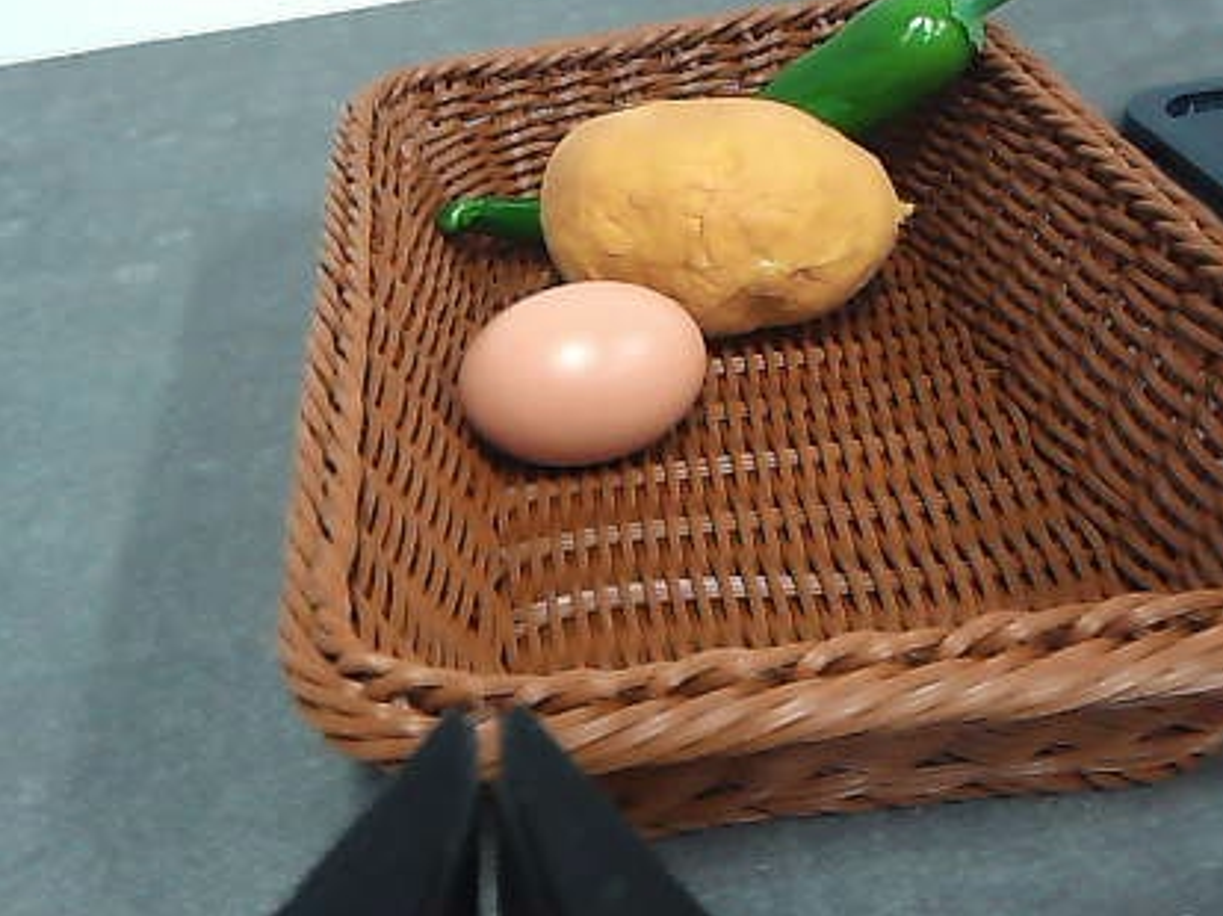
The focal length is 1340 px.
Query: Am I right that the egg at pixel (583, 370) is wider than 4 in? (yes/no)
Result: No.
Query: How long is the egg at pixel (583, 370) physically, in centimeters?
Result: 6.0
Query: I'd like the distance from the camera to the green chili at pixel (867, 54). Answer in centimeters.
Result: 38.2
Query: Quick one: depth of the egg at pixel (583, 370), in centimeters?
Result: 31.0
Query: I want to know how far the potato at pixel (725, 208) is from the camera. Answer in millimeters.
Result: 333
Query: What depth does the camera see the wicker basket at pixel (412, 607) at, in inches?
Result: 10.1
